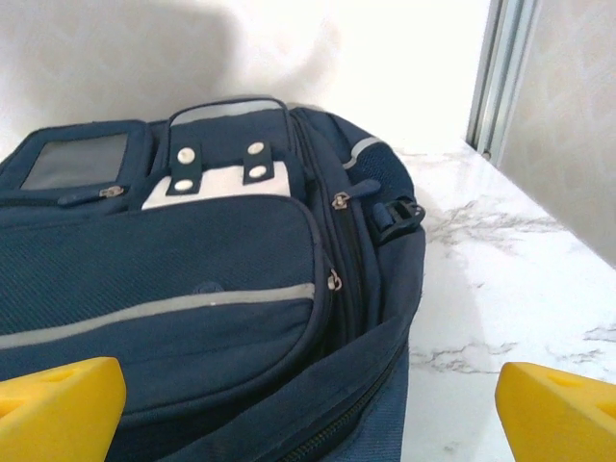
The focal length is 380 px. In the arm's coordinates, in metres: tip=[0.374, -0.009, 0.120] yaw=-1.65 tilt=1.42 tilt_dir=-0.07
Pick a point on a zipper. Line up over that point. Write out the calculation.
Zipper: at (339, 428)
Where the gripper would land: (318, 457)
Error right in the picture: about 0.007 m
Error up in the picture: about 0.011 m
Picture right, in the arm's axes = (cos(yaw), sin(yaw)) = (cos(-1.65), sin(-1.65)) = (-0.079, -0.997)
Picture up, in the arm's axes = (-sin(yaw), cos(yaw)) = (0.997, -0.079)
Move = error right * picture right + error up * picture up = 0.007 * (-0.079, -0.997) + 0.011 * (0.997, -0.079) = (0.010, -0.008) m
New position = tip + move = (0.374, -0.009) + (0.010, -0.008) = (0.384, -0.017) m
Length of the move = sqrt(0.010^2 + (-0.008)^2) = 0.013 m
Lined up to begin with (within 0.02 m)? 0.013 < 0.02, so yes
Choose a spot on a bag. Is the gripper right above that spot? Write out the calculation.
Bag: at (229, 247)
Where the gripper would land: (318, 457)
Error right in the picture: about -0.048 m
Error up in the picture: about 0.116 m
Picture right, in the arm's axes = (cos(yaw), sin(yaw)) = (cos(-1.65), sin(-1.65)) = (-0.079, -0.997)
Picture up, in the arm's axes = (-sin(yaw), cos(yaw)) = (0.997, -0.079)
Move = error right * picture right + error up * picture up = -0.048 * (-0.079, -0.997) + 0.116 * (0.997, -0.079) = (0.119, 0.039) m
New position = tip + move = (0.374, -0.009) + (0.119, 0.039) = (0.493, 0.030) m
Length of the move = sqrt(0.119^2 + 0.039^2) = 0.125 m
Lined up (within 0.02 m)? 0.125 >= 0.02, so no
